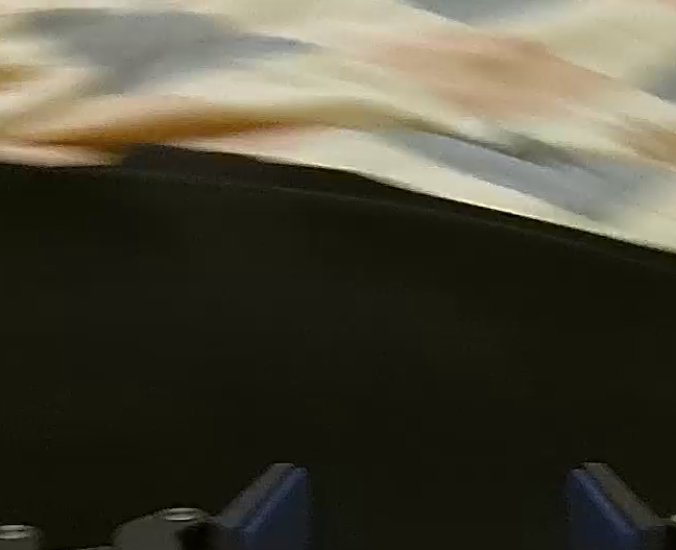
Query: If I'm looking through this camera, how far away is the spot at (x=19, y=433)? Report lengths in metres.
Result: About 0.222 metres.
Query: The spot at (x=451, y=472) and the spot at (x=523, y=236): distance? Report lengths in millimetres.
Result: About 124 millimetres.
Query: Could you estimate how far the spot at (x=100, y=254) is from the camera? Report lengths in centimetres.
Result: About 28.1 centimetres.
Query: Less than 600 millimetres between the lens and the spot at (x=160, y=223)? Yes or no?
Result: Yes.
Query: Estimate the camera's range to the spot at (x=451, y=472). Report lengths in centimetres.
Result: About 23.8 centimetres.
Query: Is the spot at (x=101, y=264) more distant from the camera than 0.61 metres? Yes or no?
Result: No.
